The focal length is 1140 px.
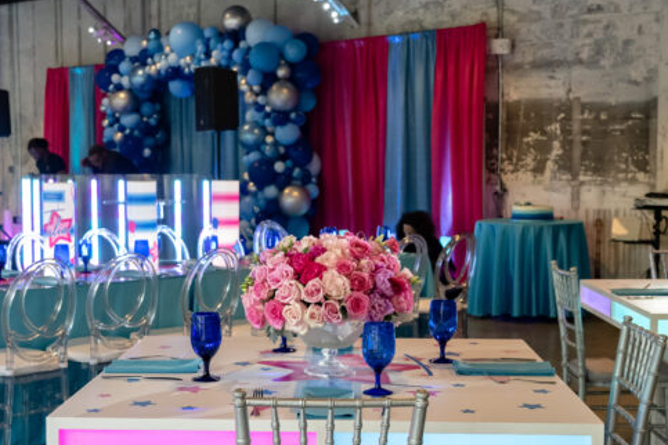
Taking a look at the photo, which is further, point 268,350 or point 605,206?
point 605,206

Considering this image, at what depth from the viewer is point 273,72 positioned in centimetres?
1115

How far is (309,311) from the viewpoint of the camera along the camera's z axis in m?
3.01

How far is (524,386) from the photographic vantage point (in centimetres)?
302

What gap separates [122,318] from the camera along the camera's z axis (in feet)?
18.8

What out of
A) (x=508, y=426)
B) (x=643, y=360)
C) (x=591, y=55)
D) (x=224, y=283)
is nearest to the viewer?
(x=508, y=426)

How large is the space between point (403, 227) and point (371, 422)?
190 inches

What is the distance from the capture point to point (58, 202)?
8.25 meters

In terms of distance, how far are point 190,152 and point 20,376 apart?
8173mm

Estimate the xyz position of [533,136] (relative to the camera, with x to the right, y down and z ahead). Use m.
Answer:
(1.76, -0.76, 10.19)

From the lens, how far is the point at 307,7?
1188cm

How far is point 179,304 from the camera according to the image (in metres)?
6.29

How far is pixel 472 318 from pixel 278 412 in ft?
23.3

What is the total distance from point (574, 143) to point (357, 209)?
7.97 feet

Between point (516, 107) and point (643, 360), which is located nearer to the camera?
point (643, 360)

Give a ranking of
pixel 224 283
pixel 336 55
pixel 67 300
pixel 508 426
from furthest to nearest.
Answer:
pixel 336 55 → pixel 224 283 → pixel 67 300 → pixel 508 426

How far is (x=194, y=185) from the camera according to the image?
880 centimetres

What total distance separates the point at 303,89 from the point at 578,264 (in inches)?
136

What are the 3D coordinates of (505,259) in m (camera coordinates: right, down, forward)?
(1.41, 0.30, 9.39)

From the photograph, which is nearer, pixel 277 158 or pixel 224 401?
pixel 224 401

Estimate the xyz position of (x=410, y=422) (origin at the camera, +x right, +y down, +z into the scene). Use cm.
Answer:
(17, 45, 255)

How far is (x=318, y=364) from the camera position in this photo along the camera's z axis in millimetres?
3262

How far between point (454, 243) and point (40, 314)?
2.66m
